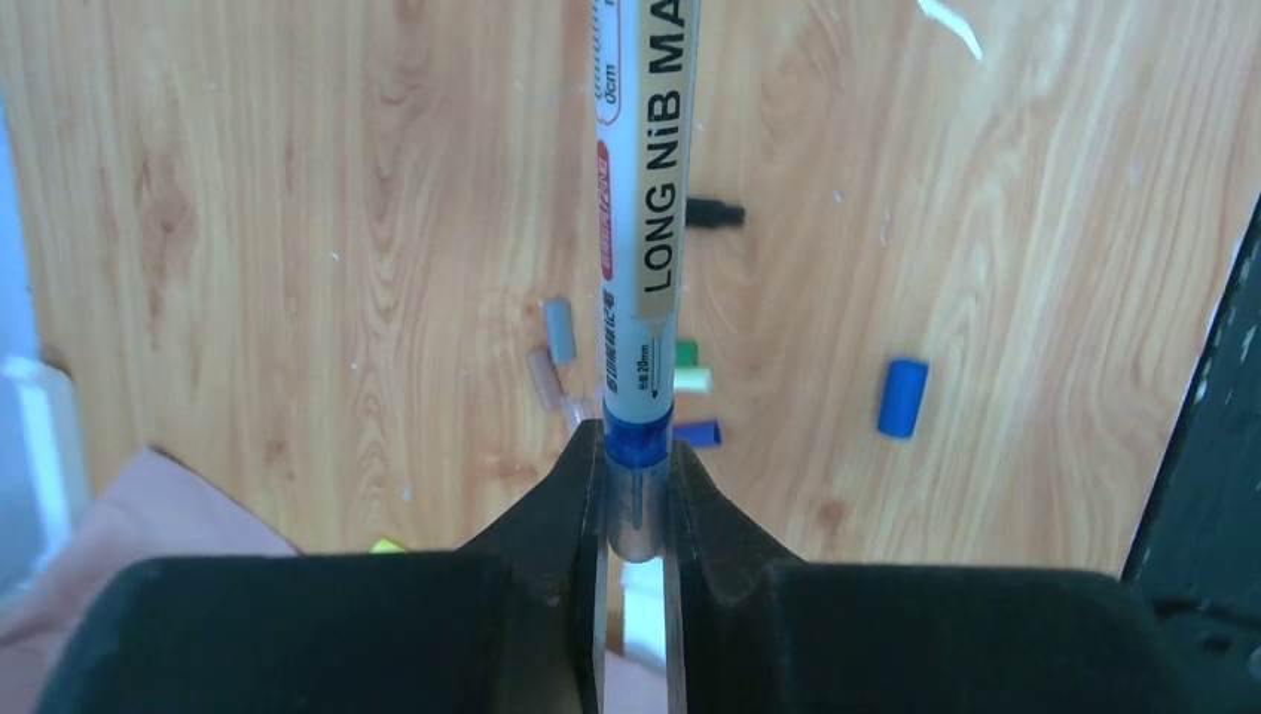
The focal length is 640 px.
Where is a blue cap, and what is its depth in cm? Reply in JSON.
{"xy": [907, 371], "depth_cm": 25.9}
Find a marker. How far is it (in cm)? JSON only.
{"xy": [646, 33], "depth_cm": 6.4}
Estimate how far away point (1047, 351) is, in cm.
25.1
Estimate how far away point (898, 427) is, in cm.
26.4
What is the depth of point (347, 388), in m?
0.385
